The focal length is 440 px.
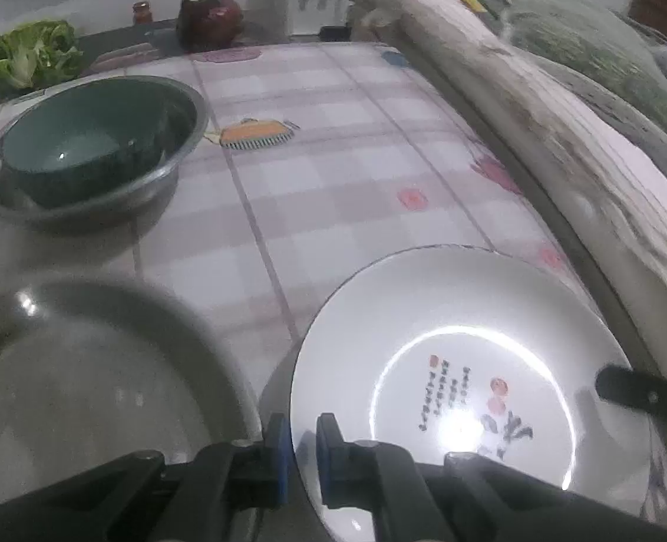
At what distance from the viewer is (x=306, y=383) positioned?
16.9 centimetres

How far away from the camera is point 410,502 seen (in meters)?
0.072

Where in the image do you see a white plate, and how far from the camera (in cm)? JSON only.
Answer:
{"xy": [462, 343], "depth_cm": 21.0}

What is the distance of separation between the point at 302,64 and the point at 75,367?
15.04 inches

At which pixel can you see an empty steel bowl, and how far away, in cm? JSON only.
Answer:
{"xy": [50, 408], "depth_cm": 17.3}

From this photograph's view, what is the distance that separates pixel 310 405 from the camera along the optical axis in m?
0.165

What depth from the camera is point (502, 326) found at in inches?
8.45

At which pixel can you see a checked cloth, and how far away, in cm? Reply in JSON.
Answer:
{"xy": [327, 184], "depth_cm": 30.5}

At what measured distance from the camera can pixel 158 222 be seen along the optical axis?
0.265 metres

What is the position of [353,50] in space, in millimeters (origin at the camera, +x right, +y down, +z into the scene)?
(28, -268, 486)

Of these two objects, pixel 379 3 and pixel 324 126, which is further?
pixel 379 3

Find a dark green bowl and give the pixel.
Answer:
(73, 155)

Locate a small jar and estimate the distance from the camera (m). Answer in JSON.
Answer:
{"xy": [142, 12], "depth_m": 1.494}

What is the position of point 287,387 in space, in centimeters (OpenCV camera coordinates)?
(-2.2, 5.5, 20.5)

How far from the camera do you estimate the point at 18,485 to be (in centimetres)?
14.6

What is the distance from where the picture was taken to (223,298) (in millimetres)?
234

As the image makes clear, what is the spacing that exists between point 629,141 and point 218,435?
1.525 feet

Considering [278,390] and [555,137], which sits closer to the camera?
[278,390]

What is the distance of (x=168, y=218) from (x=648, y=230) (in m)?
0.343

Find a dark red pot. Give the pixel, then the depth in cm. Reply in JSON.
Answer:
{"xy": [212, 19], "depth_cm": 51.1}

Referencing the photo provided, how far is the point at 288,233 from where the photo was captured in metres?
0.270

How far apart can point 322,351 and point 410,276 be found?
0.060 metres

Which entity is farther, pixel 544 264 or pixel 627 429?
pixel 544 264
